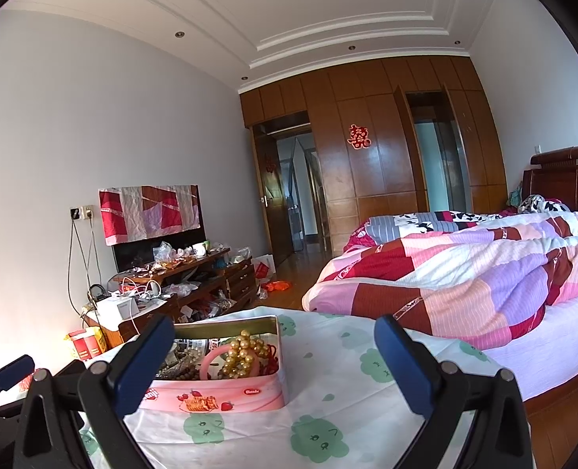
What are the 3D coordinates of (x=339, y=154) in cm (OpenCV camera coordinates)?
(65.3, -103.3, 294.8)

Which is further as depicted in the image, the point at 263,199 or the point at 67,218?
the point at 263,199

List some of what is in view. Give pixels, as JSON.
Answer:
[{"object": "white plaster ceiling", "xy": [239, 13]}]

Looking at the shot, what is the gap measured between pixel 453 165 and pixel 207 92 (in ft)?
11.165

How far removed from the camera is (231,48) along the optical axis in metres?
2.201

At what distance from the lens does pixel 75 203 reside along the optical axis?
1064mm

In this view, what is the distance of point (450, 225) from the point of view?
1.085 meters

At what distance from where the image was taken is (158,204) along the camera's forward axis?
1555mm

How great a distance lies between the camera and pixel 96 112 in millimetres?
1177

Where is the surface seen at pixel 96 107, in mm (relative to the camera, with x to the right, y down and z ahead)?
(-1387, -973, 1176)

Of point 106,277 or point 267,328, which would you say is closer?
point 267,328

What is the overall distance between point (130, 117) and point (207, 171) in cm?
102.7

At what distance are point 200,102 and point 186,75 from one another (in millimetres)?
392

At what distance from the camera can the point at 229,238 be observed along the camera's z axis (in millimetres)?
2597

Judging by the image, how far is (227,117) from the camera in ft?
9.402

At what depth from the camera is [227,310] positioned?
1730mm

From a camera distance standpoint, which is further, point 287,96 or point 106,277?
point 287,96
